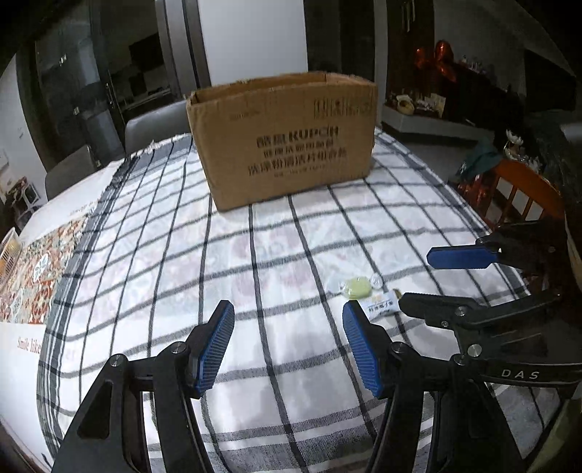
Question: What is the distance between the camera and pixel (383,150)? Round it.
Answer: 40 cm.

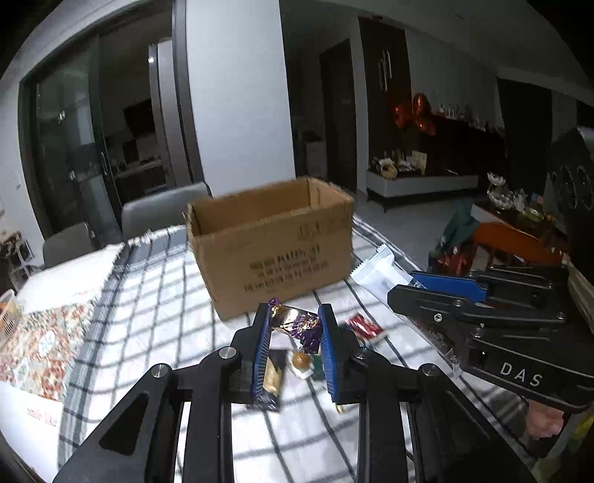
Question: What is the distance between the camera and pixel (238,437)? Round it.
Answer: 19 cm.

